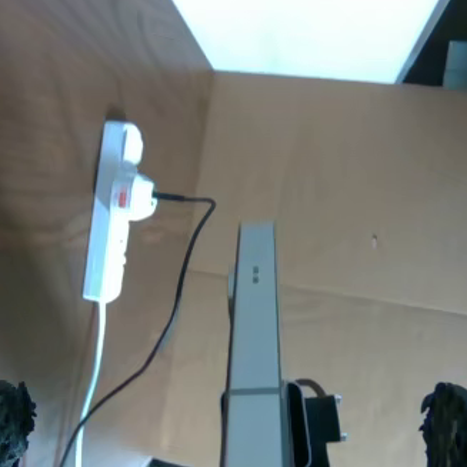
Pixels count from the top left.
From the hand's current position, the white adapter is to the left.
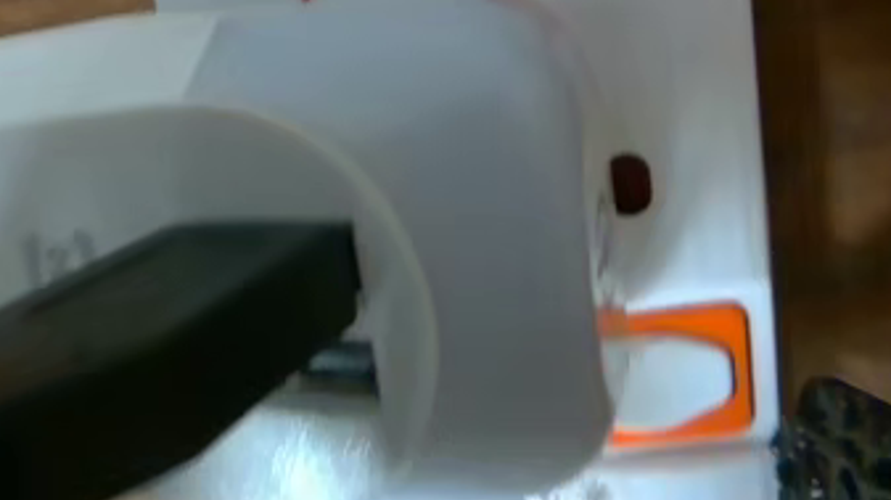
From the hand's current position, the white adapter at (125,128) is to the left.
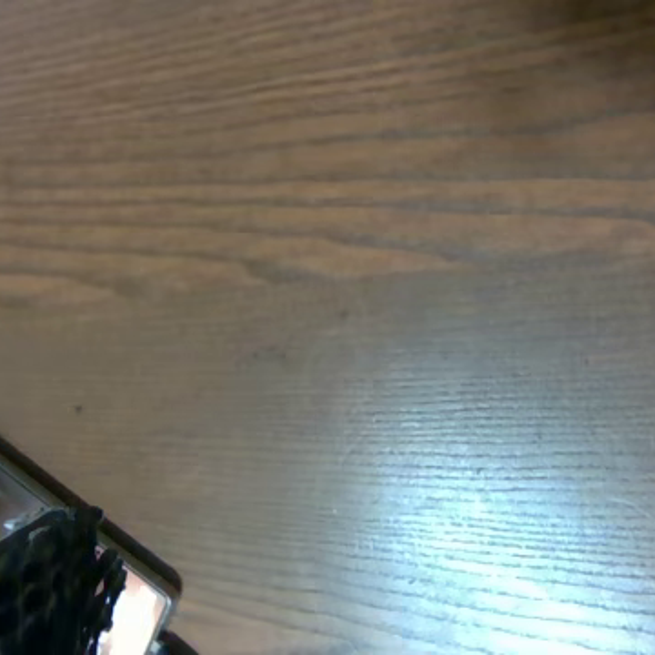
From the hand's current position, the phone is to the left.
